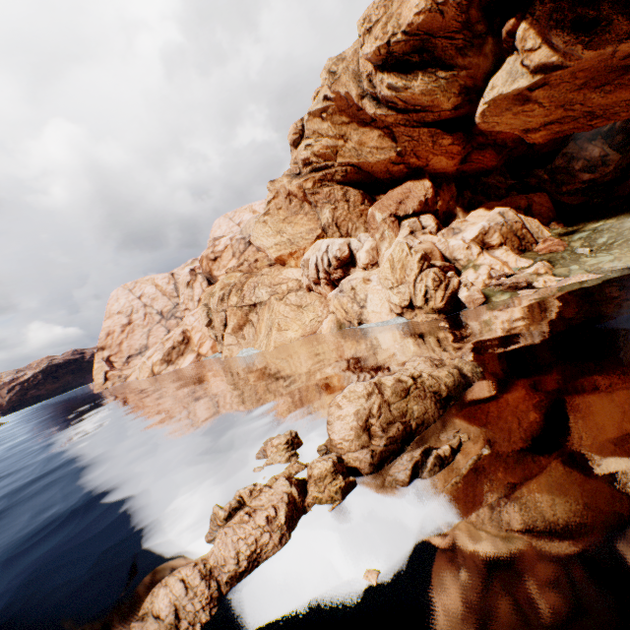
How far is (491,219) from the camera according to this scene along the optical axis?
35.7 m

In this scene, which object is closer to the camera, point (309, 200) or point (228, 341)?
point (309, 200)

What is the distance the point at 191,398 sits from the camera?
114 ft

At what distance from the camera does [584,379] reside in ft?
41.5

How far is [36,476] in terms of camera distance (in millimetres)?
25781

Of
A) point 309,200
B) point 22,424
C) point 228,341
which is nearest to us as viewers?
point 309,200

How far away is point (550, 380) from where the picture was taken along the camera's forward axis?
13.4 metres

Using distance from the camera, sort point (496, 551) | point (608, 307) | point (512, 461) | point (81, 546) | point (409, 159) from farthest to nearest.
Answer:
1. point (409, 159)
2. point (608, 307)
3. point (81, 546)
4. point (512, 461)
5. point (496, 551)

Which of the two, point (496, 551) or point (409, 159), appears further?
point (409, 159)

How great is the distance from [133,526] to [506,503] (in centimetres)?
1462

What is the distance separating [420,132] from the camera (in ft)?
116

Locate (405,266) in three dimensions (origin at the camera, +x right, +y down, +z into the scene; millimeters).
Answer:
(9257, -5008, 32375)

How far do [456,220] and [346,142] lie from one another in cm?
1890

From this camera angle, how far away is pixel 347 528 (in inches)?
373

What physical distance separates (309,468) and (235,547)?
379 cm

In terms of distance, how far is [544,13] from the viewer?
22.2 meters

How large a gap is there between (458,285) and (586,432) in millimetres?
21825

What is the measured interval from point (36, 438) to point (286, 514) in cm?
5192

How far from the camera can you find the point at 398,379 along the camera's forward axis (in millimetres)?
13461

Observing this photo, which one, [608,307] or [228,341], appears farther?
[228,341]

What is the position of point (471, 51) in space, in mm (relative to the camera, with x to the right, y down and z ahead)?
(13257, -22374, 26766)

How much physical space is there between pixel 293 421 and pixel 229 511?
7815mm

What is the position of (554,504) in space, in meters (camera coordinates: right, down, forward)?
(6.02, 4.76, 7.91)
